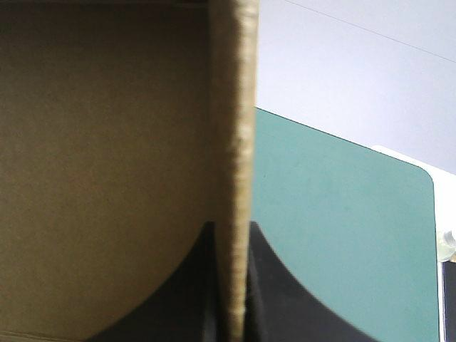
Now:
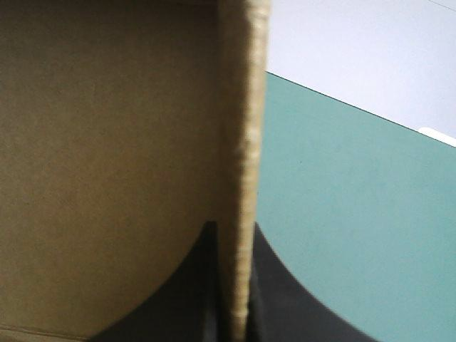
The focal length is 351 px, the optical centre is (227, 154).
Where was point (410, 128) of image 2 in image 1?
[358, 144]
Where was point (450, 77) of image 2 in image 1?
[390, 99]
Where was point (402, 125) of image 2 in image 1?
[350, 142]
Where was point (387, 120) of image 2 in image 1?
[338, 138]
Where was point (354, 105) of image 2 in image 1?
[308, 126]
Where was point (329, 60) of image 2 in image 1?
[285, 87]
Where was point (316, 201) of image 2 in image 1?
[279, 211]
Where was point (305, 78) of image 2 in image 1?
[264, 103]
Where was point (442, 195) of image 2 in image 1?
[388, 201]
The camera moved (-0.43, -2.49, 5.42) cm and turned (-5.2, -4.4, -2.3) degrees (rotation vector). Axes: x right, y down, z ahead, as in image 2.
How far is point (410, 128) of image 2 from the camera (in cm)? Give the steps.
Match in image 1: (358, 144)
Lens distortion: small
Corrected for the turn = (358, 144) rotated by (5.2, 4.4, 2.3) degrees = (392, 117)
Parallax in x = 392 - 410 = -18 px
Pixels from centre = 392 - 227 = 165 px
Depth = (focal length · move right - pixels from centre · move ahead) / parallax = (351 · (-0.43) - 165 · 5.42) / (-18) = (-150.93 - 894.3) / (-18) = -1045.23 / (-18) = 58.1 cm
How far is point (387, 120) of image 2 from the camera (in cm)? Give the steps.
Match in image 1: (338, 138)
Lens distortion: small
Corrected for the turn = (338, 138) rotated by (5.2, 4.4, 2.3) degrees = (371, 110)
Parallax in x = 371 - 387 = -16 px
Pixels from centre = 371 - 227 = 144 px
Depth = (focal length · move right - pixels from centre · move ahead) / parallax = (351 · (-0.43) - 144 · 5.42) / (-16) = (-150.93 - 780.48) / (-16) = -931.41 / (-16) = 58.2 cm
